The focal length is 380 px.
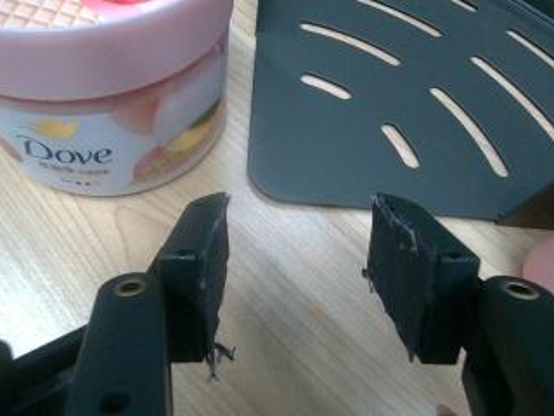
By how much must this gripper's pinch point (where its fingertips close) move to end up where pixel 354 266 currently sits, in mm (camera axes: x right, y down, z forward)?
(24, 15, 26)

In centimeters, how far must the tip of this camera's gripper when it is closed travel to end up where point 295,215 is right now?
3.3

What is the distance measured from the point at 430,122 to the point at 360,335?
106 mm

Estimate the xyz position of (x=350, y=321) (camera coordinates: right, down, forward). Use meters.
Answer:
(0.025, 0.039, 0.129)

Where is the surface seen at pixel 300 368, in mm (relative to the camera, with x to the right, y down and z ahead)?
(7, 51, 119)

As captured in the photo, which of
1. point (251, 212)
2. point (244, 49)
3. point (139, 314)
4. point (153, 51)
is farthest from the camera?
point (244, 49)

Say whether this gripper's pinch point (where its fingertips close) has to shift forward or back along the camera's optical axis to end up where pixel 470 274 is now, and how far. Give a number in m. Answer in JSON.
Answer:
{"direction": "back", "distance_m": 0.041}

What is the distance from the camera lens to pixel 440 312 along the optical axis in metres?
0.074

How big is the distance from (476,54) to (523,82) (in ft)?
0.092

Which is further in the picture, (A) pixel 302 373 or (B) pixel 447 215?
(B) pixel 447 215

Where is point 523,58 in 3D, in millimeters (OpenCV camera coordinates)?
(136, -83, 212)

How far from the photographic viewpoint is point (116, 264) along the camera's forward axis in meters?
0.127

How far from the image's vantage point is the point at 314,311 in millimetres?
129

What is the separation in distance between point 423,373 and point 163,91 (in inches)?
4.69

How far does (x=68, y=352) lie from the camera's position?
63 millimetres

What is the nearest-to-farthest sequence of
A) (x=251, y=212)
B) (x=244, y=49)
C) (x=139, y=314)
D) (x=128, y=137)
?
(x=139, y=314) < (x=128, y=137) < (x=251, y=212) < (x=244, y=49)

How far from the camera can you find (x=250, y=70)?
0.182 m

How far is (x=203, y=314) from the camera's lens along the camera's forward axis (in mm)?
74

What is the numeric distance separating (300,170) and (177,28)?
7.6 centimetres

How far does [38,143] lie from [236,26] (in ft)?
0.418

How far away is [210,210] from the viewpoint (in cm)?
9.1

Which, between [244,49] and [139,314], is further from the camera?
[244,49]

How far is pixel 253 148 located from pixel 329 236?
4.8cm

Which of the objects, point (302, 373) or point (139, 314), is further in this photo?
point (302, 373)

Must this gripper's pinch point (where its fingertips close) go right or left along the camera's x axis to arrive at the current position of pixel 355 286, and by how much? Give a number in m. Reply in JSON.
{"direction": "right", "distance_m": 0.023}

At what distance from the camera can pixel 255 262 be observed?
13.4 cm

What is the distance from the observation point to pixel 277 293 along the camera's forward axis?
0.426 ft
